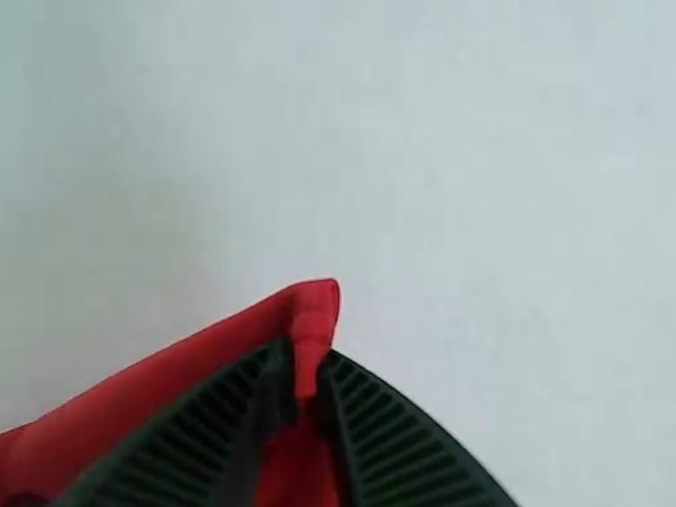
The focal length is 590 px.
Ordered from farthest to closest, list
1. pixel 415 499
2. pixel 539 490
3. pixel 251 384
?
pixel 539 490
pixel 251 384
pixel 415 499

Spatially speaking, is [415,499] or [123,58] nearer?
[415,499]

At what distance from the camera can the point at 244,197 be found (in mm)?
228

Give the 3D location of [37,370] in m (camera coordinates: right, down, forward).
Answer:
(-0.114, 0.045, 0.225)

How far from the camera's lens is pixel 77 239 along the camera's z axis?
23.0 cm

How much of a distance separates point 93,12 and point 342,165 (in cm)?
12.1

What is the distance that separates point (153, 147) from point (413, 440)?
0.174 meters

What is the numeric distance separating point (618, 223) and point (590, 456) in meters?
0.084

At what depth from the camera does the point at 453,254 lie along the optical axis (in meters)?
0.221

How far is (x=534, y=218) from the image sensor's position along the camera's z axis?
0.221 m

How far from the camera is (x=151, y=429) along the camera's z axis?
99 millimetres

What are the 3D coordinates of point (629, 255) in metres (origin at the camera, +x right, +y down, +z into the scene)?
(0.105, 0.001, 0.217)

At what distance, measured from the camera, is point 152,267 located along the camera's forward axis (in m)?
0.227

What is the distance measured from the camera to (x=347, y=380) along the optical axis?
4.56 inches

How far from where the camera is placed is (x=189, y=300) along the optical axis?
22.5cm

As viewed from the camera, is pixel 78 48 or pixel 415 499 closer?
pixel 415 499

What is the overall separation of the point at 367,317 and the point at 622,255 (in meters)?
0.095
